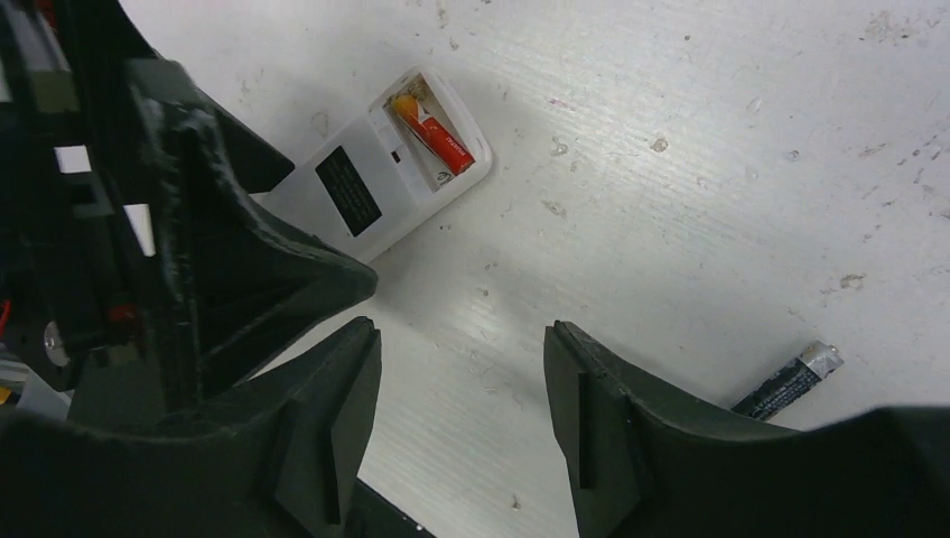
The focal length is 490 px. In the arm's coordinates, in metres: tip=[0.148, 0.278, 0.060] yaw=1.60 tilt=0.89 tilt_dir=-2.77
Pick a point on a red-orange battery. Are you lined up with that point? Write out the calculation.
Red-orange battery: pixel (413, 114)
Where the gripper would land if lowered vertically: (516, 306)
Error right in the image ≈ -0.038 m
Error up in the image ≈ 0.077 m
Image right, in the arm's axes = (cos(yaw), sin(yaw)) = (cos(1.60), sin(1.60)) = (-0.029, 1.000)
Image up, in the arm's axes = (-sin(yaw), cos(yaw)) = (-1.000, -0.029)
Move = error right * image right + error up * image up = -0.038 * (-0.029, 1.000) + 0.077 * (-1.000, -0.029) = (-0.076, -0.040) m
Target = tip + move = (0.148, 0.278) + (-0.076, -0.040) = (0.072, 0.238) m
Distance to move = sqrt((-0.076)^2 + (-0.040)^2) = 0.086 m
Lined up (within 0.02 m)? 0.086 >= 0.02, so no
